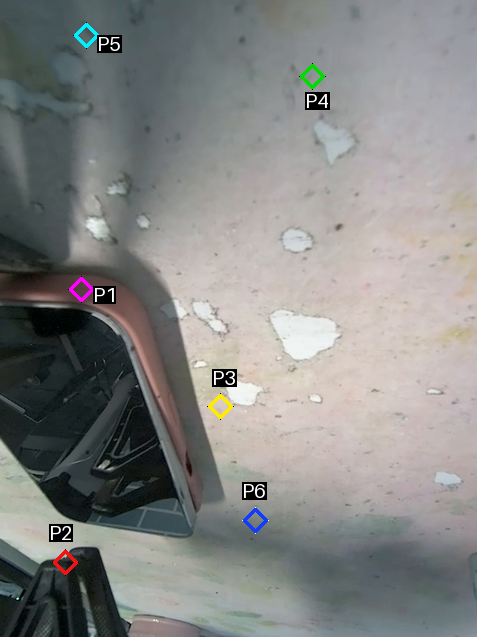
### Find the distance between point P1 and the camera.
Approx. 0.088 meters

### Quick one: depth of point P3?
Approx. 0.130 meters

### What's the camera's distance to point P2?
Approx. 0.161 meters

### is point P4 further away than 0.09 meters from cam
No

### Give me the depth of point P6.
Approx. 0.201 meters

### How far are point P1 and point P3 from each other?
Approx. 0.067 meters

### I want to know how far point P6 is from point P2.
Approx. 0.095 meters

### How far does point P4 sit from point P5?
Approx. 0.040 meters

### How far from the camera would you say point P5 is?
Approx. 0.060 meters

